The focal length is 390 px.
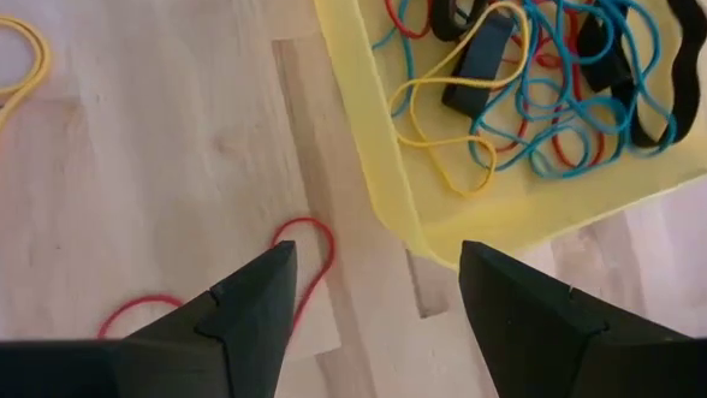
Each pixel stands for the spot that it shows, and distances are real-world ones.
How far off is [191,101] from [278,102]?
4.0cm

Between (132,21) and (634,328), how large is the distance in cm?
21.2

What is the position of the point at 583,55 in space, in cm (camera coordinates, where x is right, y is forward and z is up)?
(13.3, 22.5, 8.3)

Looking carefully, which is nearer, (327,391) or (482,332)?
(482,332)

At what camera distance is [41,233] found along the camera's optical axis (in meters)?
0.166

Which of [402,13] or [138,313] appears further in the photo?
[402,13]

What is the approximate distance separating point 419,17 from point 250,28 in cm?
8.9

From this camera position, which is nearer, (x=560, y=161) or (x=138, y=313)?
(x=138, y=313)

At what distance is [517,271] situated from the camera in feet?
0.279

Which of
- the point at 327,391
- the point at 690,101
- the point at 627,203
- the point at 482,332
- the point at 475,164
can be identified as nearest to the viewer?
the point at 482,332

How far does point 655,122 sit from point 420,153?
16.3 centimetres

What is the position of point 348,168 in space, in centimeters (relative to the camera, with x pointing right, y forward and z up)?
(-0.3, 20.0, 1.5)

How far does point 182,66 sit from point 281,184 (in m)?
0.072

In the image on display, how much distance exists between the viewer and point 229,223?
185 millimetres

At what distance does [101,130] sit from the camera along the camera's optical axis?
0.173 m

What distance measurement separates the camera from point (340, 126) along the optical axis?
0.655 feet

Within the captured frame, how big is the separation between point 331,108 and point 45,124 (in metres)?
0.128

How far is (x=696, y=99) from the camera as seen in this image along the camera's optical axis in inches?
9.39

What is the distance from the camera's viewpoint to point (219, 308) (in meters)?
0.067

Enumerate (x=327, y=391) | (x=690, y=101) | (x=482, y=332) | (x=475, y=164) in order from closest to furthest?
(x=482, y=332) → (x=327, y=391) → (x=475, y=164) → (x=690, y=101)

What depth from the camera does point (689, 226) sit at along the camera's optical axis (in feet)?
0.837

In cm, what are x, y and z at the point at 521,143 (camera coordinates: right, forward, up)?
(9.5, 22.3, 3.2)

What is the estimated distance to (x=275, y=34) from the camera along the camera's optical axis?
0.634ft
